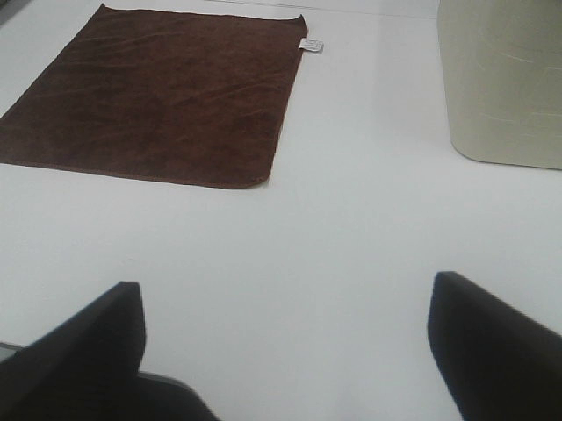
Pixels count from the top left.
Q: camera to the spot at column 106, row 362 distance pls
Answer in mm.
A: 97 mm
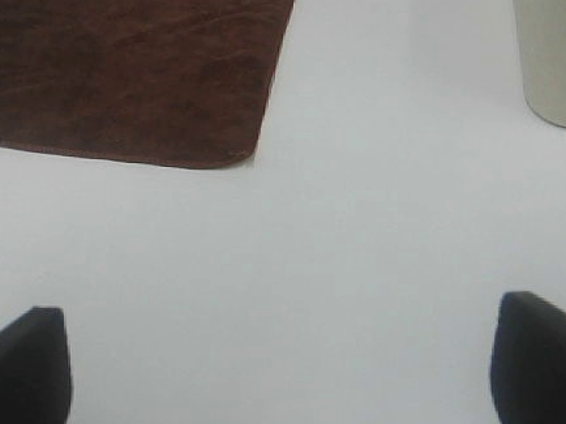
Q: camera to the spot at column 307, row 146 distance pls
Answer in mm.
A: 454 mm
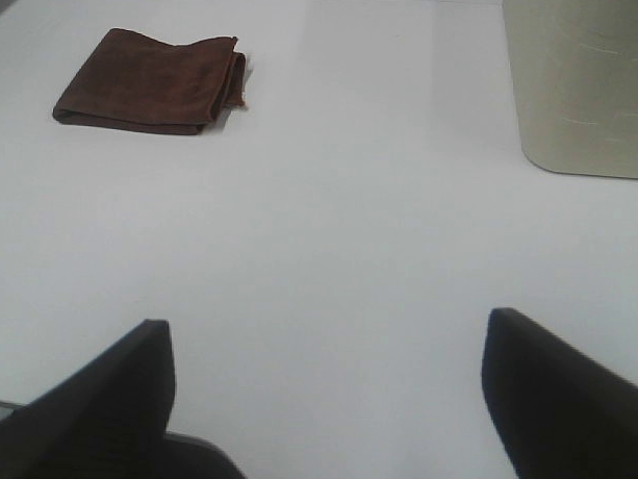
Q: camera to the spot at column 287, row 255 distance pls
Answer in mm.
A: 417 mm
